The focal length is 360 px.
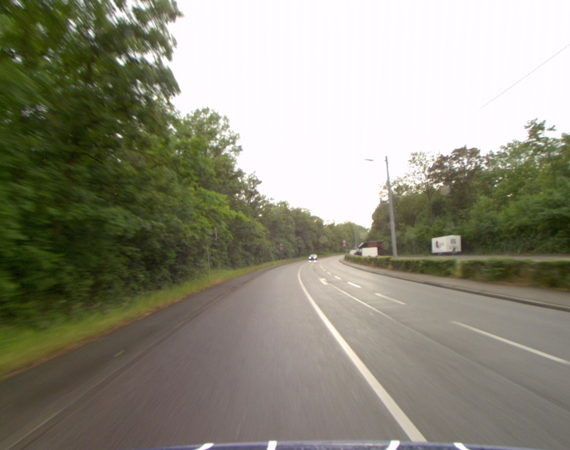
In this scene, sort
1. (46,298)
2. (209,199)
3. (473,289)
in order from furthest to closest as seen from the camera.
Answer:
1. (209,199)
2. (473,289)
3. (46,298)

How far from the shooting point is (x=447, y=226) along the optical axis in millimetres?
62401

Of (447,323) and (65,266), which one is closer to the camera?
(447,323)

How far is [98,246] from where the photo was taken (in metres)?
12.9

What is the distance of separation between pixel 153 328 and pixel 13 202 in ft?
15.2

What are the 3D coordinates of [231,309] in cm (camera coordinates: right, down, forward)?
(-174, 269, 1118)

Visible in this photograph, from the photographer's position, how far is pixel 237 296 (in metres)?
15.1

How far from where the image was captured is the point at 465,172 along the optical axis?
6113 cm

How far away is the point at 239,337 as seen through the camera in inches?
291

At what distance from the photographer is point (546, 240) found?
36442mm

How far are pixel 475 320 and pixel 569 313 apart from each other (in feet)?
7.19

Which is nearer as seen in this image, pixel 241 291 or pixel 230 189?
pixel 241 291

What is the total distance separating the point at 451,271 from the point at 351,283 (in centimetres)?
493

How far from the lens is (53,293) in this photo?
10159 mm

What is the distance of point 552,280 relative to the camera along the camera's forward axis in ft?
37.3

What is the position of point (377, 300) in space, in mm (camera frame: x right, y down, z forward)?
(3181, 2663, 12555)

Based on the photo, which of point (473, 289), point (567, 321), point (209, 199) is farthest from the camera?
point (209, 199)

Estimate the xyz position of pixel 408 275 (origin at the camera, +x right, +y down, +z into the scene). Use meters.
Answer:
(7.38, 3.12, 21.89)

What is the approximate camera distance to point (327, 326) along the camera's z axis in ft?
27.3

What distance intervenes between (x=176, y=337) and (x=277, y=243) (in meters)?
66.7

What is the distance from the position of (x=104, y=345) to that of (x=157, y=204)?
8629 mm

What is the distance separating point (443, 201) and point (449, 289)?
60957mm
